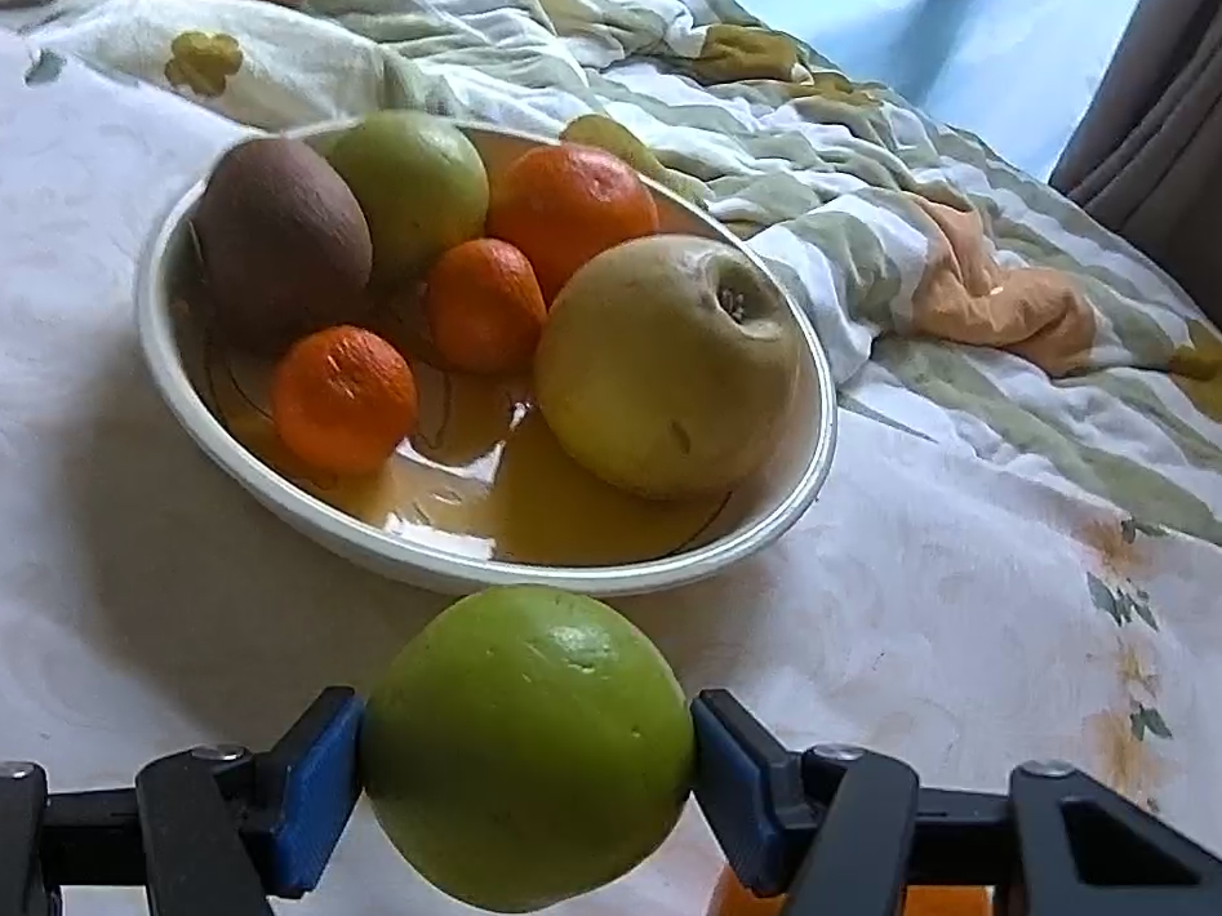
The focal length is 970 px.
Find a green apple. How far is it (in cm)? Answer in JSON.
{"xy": [532, 732], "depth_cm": 11.6}
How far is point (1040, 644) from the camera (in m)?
0.269
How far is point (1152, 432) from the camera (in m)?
0.716
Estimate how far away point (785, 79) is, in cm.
101.4
